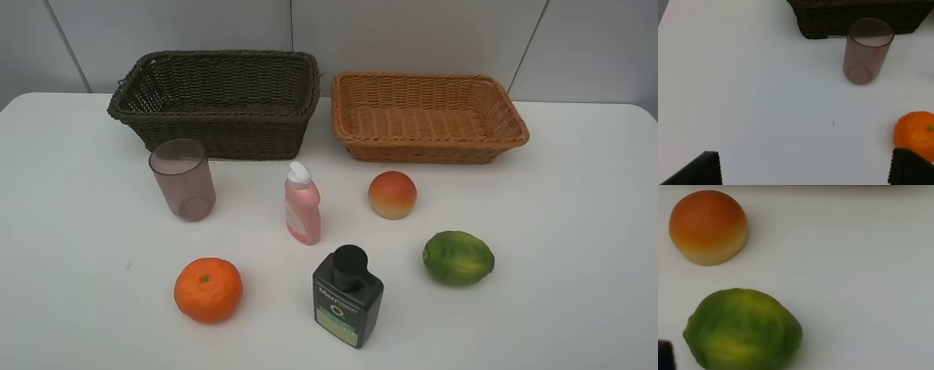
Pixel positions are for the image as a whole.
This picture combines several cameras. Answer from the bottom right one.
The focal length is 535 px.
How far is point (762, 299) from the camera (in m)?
0.396
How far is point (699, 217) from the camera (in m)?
0.460
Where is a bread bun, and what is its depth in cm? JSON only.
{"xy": [708, 227], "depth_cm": 46.1}
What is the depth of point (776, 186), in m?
0.561
